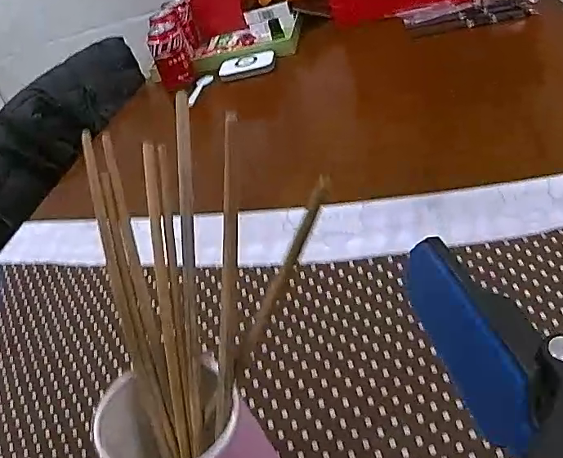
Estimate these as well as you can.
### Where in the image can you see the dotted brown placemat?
x=406, y=417

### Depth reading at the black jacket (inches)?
31.2

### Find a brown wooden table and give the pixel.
x=406, y=106

